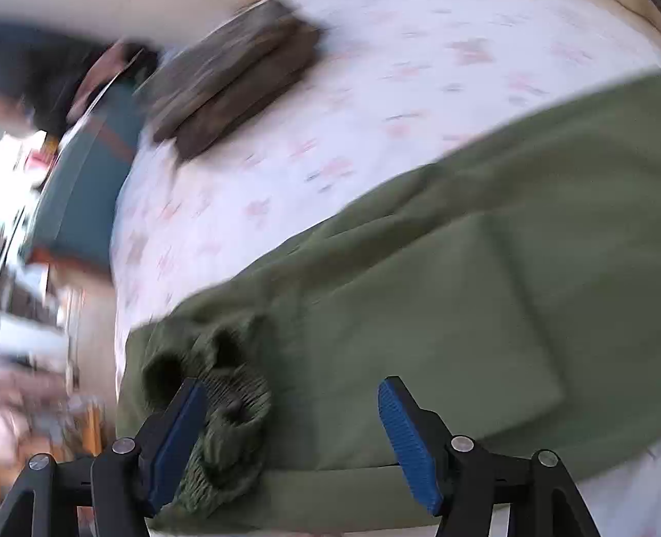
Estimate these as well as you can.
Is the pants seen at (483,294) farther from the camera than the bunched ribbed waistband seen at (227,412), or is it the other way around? The bunched ribbed waistband.
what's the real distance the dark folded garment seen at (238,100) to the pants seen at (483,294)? Around 385 millimeters.
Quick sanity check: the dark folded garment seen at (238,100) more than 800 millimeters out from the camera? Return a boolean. False
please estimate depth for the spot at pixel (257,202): Around 331 millimeters.
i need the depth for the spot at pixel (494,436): Around 133 millimeters.
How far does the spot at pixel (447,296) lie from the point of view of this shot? Around 175 millimeters.
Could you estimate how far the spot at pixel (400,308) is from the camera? Around 187 millimeters.
